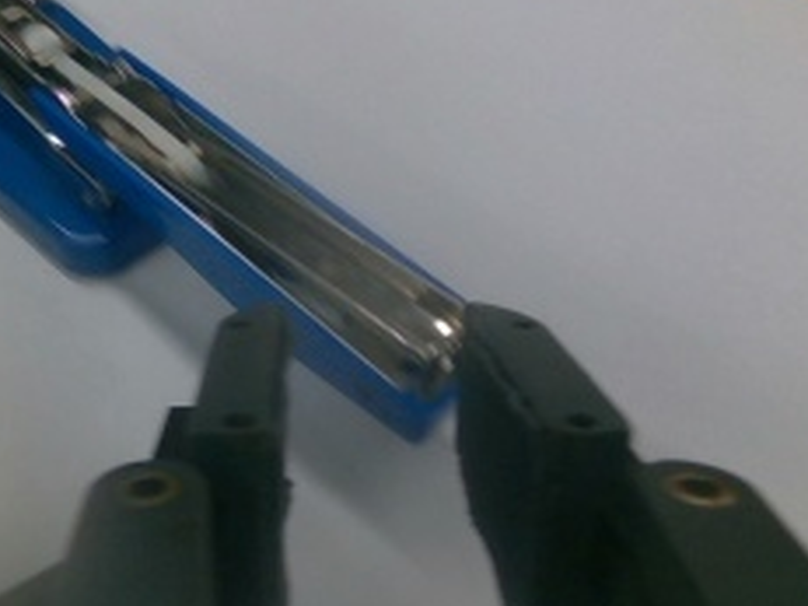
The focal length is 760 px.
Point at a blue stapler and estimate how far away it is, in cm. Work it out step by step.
Location: (103, 162)
Endpoints: (64, 263), (189, 99)
Size in the image = √((189 − 64)² + (263 − 99)²) = 206 px
Physical size ≈ 4.6 cm
Depth = focal length × physical size ÷ size in the image = 760 × 4.6 ÷ 206 = 17.0 cm
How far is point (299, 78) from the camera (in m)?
0.225
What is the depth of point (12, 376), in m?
0.161
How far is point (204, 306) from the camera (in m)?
0.175
